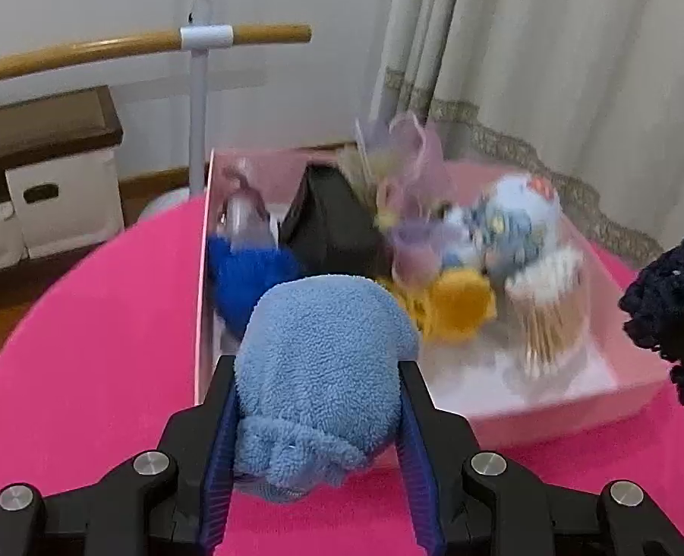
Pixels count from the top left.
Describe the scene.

A gripper holds a light blue cloth bundle above a round pink table. Behind it is a pink box holding a dark pouch, cotton swabs, and blue, yellow and pastel items. A pale curtain, a wooden rail and a storage unit are in the background.

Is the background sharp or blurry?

Somewhat blurry

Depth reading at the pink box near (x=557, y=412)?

approximately 24.5 cm

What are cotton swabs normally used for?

Cleaning or applying makeup

